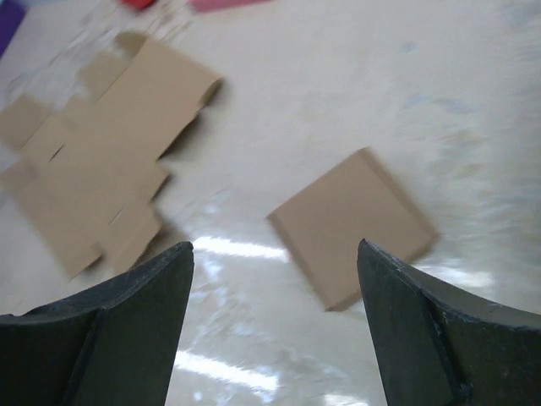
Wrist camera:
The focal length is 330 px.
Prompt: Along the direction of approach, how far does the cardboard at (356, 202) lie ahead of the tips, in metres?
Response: 0.105 m

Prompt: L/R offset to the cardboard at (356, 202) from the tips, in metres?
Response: 0.069 m right

